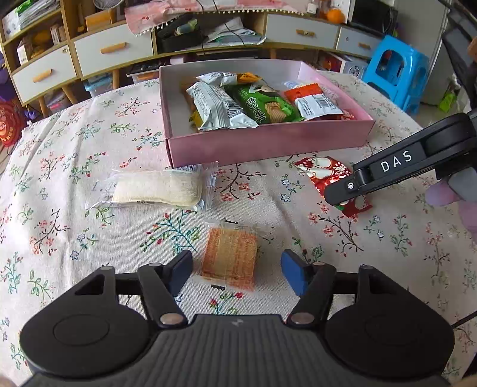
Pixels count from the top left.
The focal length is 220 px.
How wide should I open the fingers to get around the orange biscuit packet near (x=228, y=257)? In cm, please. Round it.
~4cm.
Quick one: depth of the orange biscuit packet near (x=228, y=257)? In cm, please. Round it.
~14cm.
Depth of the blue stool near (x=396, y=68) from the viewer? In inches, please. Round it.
~42in.
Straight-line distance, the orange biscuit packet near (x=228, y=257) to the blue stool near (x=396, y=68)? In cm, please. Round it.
~178cm.
